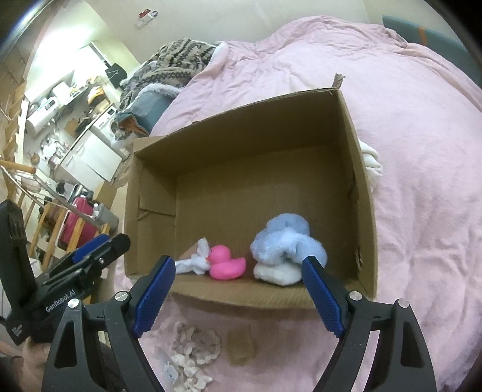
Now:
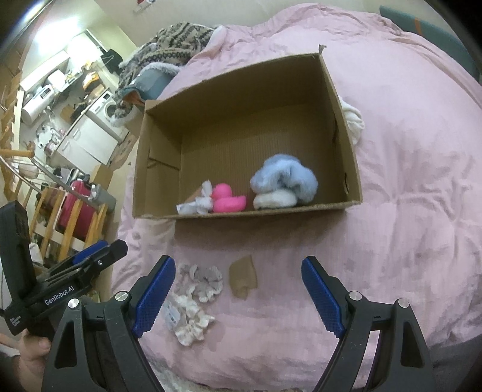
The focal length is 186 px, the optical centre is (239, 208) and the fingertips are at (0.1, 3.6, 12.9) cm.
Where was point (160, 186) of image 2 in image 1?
[153, 238]
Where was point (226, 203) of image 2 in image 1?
[223, 270]
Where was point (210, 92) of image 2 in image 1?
[208, 132]
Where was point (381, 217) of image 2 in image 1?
[393, 285]
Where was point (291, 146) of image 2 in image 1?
[300, 199]
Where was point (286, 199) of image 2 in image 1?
[290, 277]
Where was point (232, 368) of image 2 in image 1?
out of view
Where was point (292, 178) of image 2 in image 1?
[298, 256]
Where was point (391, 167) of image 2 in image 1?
[407, 218]
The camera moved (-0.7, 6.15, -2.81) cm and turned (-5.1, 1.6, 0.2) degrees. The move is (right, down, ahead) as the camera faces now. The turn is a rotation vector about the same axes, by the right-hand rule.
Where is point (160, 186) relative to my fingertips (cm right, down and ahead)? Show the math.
Same point in image 1: (153, 238)
Lens distortion: too large to triangulate
Depth ≈ 29.1 cm
Right of the camera ≈ -13.3 cm
Down from the camera ≈ -3.8 cm
From the fingertips = (right, down, depth) - fingertips = (-13.3, -3.8, 29.1) - (0.1, 3.6, 12.9) = (-13.4, -7.4, 16.2) cm
Between the fingers? no
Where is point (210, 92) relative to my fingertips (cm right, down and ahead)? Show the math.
Same point in image 1: (208, 132)
Lens distortion: too large to triangulate
Depth ≈ 22.8 cm
Right of the camera ≈ -4.2 cm
Down from the camera ≈ -16.9 cm
From the fingertips = (right, down, depth) - fingertips = (-4.2, -16.9, 22.8) - (0.1, 3.6, 12.9) = (-4.3, -20.5, 9.9) cm
Between the fingers? no
